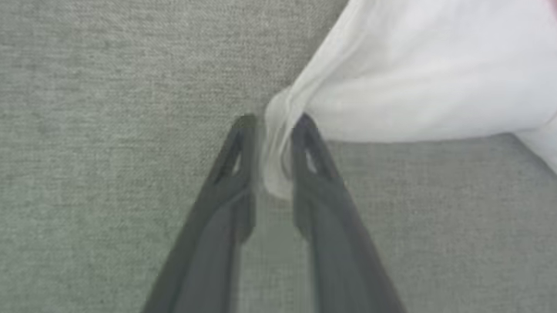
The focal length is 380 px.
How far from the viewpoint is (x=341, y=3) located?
133 millimetres

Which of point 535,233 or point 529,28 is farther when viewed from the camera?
point 535,233

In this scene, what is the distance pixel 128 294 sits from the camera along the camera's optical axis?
13.4 cm

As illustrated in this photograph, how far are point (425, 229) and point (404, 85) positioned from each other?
0.058 m

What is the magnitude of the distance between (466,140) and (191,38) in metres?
0.110

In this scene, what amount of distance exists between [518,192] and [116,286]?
0.151 meters

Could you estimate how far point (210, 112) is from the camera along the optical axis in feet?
0.429

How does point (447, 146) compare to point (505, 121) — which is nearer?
point (505, 121)

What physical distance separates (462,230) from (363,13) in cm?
9.0

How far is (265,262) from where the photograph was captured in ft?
0.454

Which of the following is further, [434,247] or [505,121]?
[434,247]

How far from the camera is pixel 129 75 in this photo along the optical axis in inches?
5.02

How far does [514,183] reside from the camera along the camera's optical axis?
0.481ft

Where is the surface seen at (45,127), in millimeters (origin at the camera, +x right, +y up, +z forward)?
(-77, 10, 126)

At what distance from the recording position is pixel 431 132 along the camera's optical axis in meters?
0.123

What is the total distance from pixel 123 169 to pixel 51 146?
0.081 ft

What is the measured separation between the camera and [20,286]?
130mm

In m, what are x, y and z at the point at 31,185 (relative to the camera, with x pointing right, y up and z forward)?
(-0.081, -0.009, 0.128)

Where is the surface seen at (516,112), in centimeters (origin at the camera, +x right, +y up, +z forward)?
(7.7, 1.4, 11.8)

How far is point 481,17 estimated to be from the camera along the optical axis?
117 mm

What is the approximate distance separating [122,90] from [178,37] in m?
0.026
